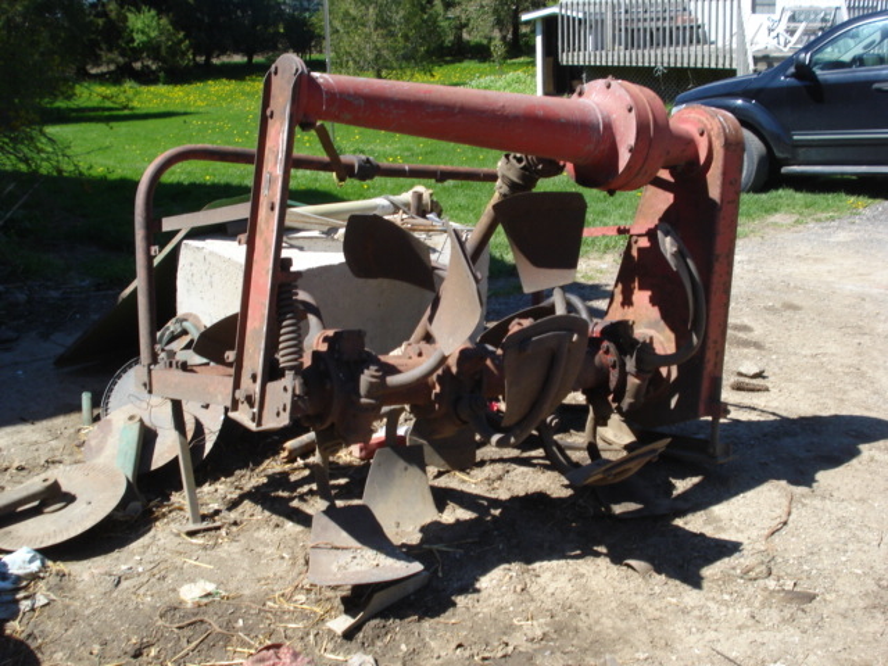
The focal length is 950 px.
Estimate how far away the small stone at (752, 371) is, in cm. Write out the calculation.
Edge pixels: (738, 367), (765, 373)
Physical span ≈ 14.6 cm
Apparent span = √((765 − 738)² + (373 − 367)²) = 28 px
Distance = focal length × physical span / apparent span = 950 × 14.6 / 28 = 495.4 cm
